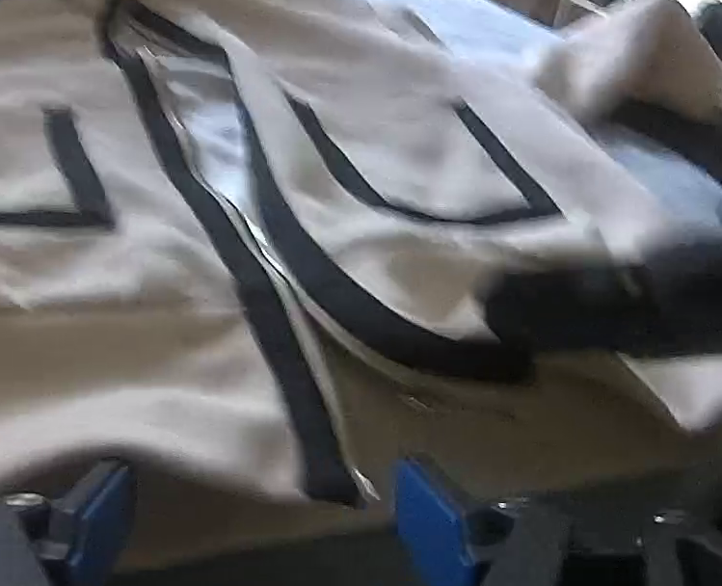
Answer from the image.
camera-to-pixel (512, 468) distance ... 23.1 centimeters
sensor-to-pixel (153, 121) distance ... 34.8 centimeters
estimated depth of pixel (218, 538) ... 18.2 centimeters
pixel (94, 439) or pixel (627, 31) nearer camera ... pixel (94, 439)
